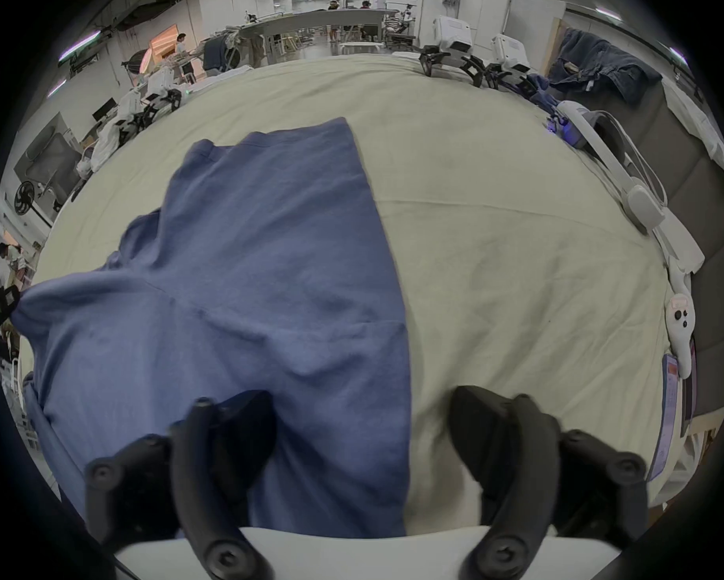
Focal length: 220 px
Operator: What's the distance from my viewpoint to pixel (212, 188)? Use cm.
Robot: It's roughly 14.9 centimeters from the lens.
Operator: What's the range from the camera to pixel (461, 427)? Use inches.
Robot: Looks like 3.1 inches.
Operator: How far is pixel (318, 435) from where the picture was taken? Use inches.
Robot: Its depth is about 3.4 inches.
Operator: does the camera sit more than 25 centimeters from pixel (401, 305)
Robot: no
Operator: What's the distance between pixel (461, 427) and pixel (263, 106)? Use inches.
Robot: Straight line: 15.9 inches.
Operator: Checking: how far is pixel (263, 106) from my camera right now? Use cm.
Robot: Roughly 23.1 centimeters.
